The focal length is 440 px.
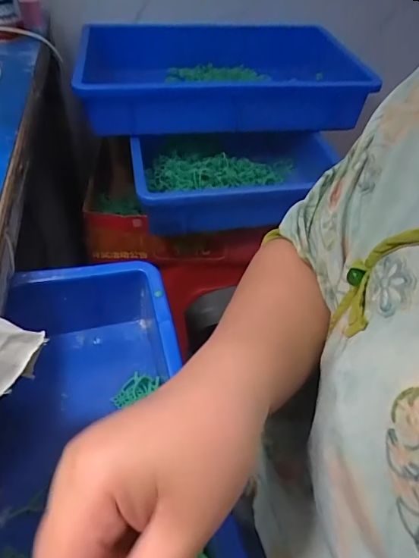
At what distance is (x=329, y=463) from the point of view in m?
0.219

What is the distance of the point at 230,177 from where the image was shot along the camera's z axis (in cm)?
64.8

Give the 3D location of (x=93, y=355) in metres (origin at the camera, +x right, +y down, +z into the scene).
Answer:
(-0.109, 0.072, 0.411)

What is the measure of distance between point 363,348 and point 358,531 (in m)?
0.083

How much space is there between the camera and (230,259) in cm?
69.4

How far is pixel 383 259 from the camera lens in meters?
0.220

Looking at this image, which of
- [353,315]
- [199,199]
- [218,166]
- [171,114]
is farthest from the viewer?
[218,166]

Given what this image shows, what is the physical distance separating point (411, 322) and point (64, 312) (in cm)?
30.2

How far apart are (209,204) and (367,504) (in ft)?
1.372

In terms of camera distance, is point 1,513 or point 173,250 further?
point 173,250

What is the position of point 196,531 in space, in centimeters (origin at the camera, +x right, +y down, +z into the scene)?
(-0.5, 9.3, 16.1)

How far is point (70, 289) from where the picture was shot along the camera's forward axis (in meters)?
0.384

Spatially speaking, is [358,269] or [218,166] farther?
[218,166]

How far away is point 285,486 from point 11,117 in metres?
0.419

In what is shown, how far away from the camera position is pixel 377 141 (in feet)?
0.817

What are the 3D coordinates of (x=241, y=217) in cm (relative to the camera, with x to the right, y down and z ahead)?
(4.3, -8.4, 59.7)

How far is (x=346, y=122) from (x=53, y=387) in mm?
546

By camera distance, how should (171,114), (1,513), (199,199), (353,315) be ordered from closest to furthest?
(353,315), (1,513), (199,199), (171,114)

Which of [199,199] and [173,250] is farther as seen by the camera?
[173,250]

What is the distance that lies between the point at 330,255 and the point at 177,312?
512 mm

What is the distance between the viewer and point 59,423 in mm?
358

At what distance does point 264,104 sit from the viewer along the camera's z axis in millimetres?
602

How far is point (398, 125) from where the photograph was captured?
236 millimetres
